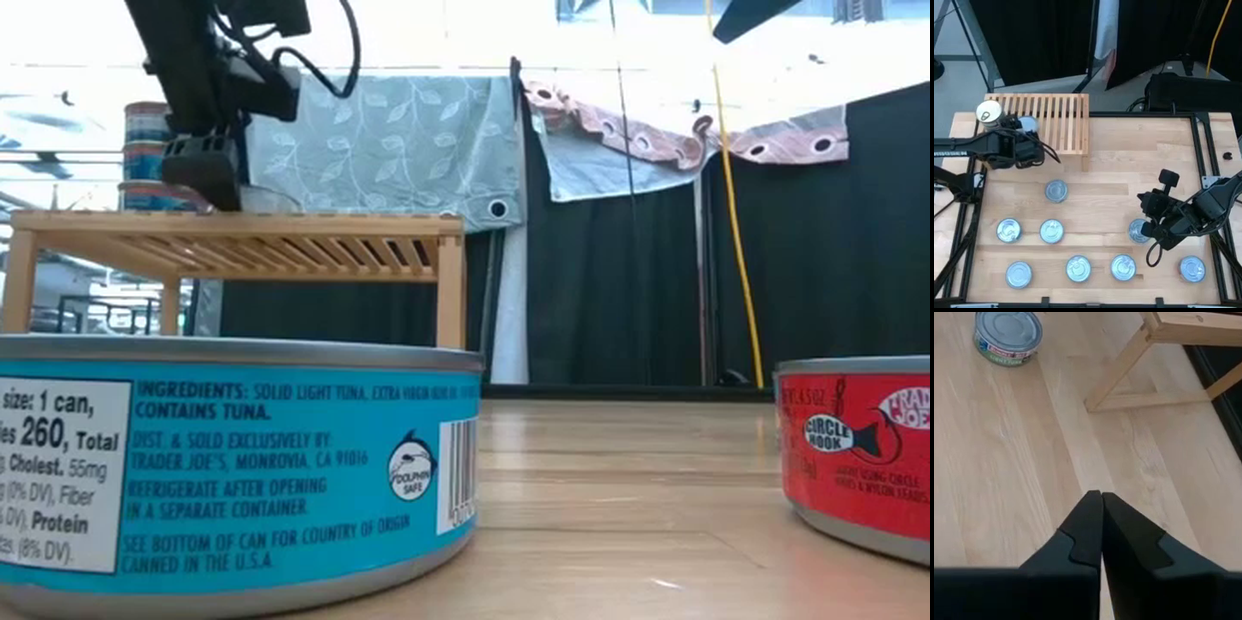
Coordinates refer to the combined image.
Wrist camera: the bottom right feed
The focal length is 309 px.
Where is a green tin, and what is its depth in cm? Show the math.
Pixel: (1007, 329)
Edges: (974, 333), (1042, 333)
Apparent size = 1042 − 974 = 68 px
Real size ≈ 8.5 cm
Depth = focal length × real size / apparent size = 309 × 8.5 / 68 = 38.6 cm
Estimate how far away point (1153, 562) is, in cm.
6.1
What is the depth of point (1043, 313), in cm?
46.8
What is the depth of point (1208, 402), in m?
0.535
